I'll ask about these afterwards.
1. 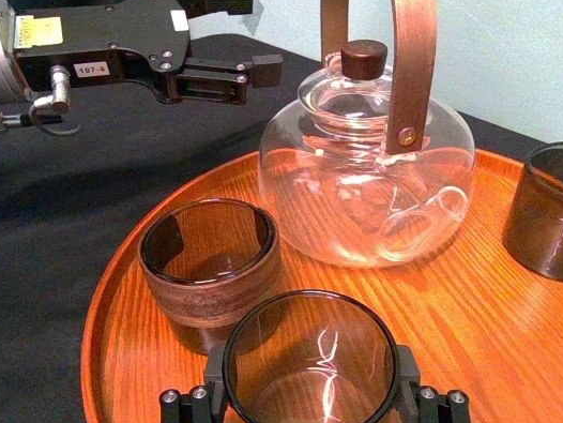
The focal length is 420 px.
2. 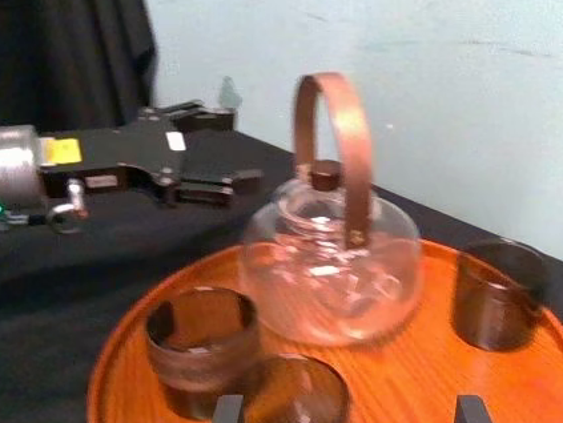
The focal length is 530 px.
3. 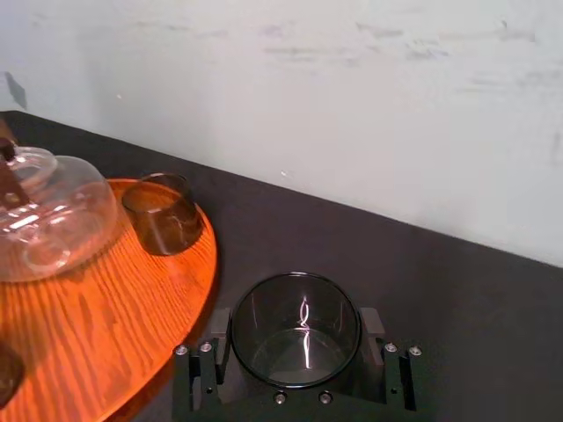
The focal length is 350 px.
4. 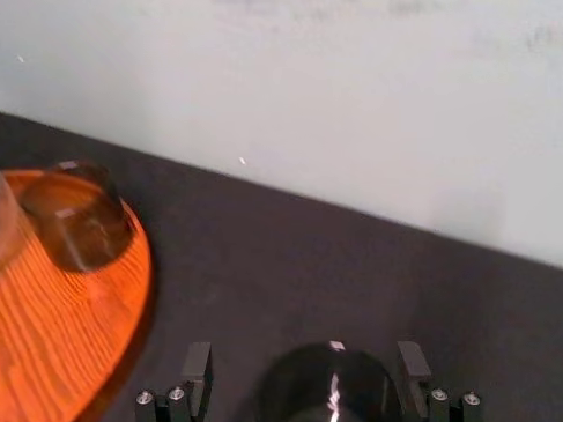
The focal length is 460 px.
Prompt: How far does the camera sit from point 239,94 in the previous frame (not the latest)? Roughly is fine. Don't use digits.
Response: forty-one centimetres

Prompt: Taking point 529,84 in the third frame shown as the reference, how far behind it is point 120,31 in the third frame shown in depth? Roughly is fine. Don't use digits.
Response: nineteen centimetres

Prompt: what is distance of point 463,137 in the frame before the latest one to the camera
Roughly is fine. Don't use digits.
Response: thirty centimetres

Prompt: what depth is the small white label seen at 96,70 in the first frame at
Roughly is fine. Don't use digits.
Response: twenty-six centimetres

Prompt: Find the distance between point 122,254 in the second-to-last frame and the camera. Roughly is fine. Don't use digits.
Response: thirty-six centimetres

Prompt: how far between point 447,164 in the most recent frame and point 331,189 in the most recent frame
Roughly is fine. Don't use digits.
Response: eleven centimetres

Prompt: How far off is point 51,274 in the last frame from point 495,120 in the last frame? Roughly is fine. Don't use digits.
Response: thirty-four centimetres

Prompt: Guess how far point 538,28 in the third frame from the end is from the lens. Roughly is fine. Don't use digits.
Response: forty-four centimetres

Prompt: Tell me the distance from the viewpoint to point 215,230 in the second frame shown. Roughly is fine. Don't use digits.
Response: fifty-eight centimetres

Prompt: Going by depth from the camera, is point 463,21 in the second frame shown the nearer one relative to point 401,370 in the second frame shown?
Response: no

